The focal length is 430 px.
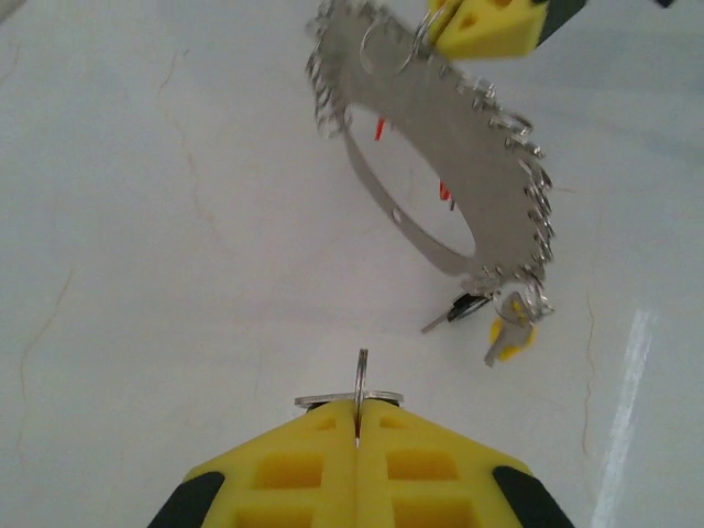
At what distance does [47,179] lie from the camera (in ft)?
1.18

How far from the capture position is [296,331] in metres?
0.28

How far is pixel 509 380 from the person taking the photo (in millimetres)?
255

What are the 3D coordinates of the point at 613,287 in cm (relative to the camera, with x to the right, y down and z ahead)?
(16.5, 1.5, 27.2)

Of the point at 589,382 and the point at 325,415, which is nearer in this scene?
the point at 325,415

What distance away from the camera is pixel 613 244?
0.28m

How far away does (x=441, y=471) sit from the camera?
0.07 meters

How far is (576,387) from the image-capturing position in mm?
249

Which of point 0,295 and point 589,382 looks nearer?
point 589,382

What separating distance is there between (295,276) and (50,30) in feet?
1.31

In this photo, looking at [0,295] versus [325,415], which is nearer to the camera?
[325,415]

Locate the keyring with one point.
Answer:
(502, 177)

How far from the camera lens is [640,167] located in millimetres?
306

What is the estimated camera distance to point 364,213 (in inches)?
12.31

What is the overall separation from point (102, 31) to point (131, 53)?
5.4 cm

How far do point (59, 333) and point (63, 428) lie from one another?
65mm

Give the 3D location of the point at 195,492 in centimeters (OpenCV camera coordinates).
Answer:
(-2.1, 3.1, 5.9)

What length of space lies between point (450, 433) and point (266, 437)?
0.03m
